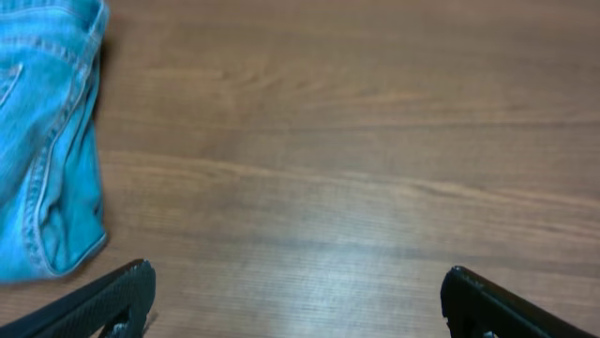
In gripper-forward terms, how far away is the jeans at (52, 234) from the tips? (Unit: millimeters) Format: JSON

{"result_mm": 103}

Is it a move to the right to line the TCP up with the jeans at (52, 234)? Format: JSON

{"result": false}

